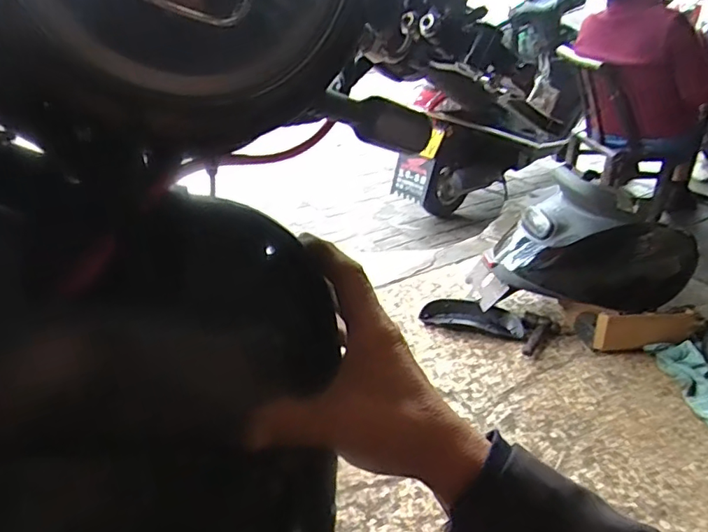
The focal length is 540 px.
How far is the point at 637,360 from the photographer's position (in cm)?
166.8

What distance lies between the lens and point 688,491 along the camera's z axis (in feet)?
4.02

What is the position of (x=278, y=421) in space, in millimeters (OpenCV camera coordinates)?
(-37, 77, 270)

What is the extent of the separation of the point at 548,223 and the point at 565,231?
0.215 ft

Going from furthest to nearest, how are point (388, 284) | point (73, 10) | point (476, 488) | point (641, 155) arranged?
point (641, 155) → point (388, 284) → point (476, 488) → point (73, 10)

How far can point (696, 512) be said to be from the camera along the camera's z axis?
1168mm

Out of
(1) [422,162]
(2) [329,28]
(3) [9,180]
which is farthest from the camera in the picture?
(1) [422,162]

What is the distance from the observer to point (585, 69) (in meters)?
2.23

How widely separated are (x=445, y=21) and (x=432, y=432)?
277 millimetres

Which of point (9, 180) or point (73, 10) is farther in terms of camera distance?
point (9, 180)

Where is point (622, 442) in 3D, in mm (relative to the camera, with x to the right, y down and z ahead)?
(667, 437, 1345)

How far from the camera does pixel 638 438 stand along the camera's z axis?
1.36m

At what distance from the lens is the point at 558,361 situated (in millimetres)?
1655

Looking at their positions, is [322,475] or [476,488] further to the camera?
[322,475]

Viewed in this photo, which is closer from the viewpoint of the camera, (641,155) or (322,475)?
(322,475)

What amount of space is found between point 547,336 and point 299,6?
1687 mm

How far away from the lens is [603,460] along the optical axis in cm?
128.2

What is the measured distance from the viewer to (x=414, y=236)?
2.96 metres

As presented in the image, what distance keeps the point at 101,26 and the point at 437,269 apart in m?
1.98

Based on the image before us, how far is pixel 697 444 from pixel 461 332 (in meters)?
0.69

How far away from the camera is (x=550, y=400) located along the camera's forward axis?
148.4 centimetres

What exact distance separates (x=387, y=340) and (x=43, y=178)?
7.50 inches

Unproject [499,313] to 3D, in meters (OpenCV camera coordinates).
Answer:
(0.500, 0.164, 1.854)
